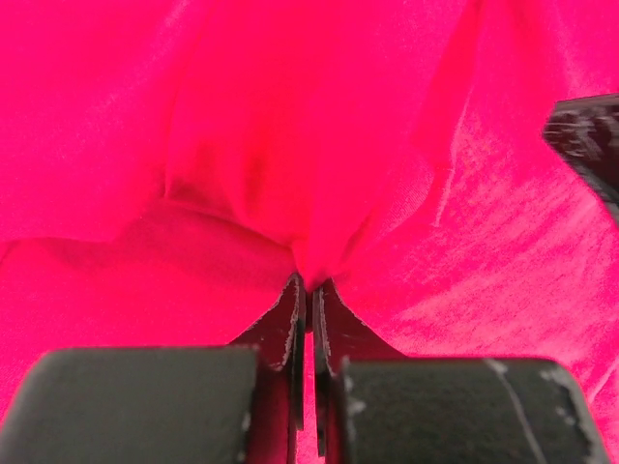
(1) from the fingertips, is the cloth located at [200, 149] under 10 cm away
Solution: Yes.
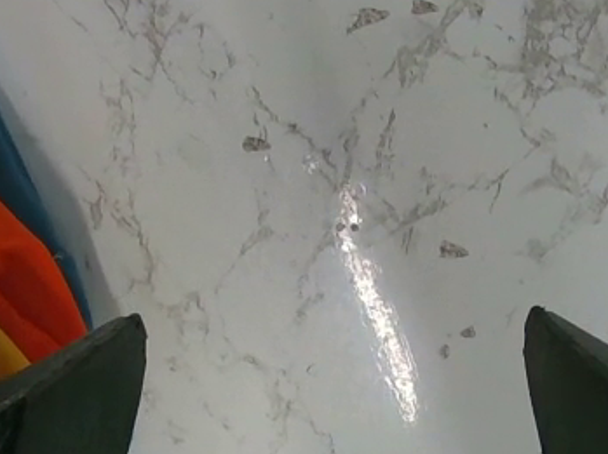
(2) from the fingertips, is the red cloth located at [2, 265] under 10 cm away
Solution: No.
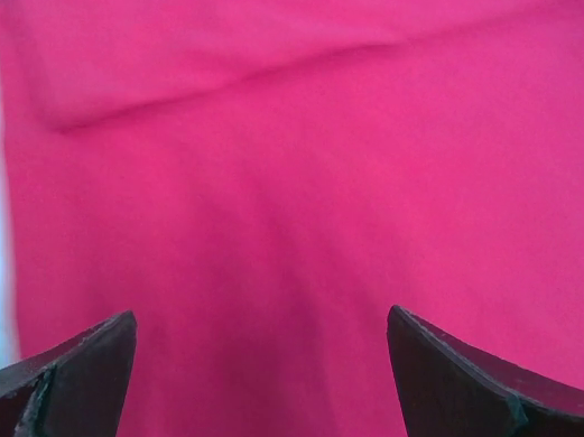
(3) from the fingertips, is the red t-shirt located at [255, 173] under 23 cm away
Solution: Yes.
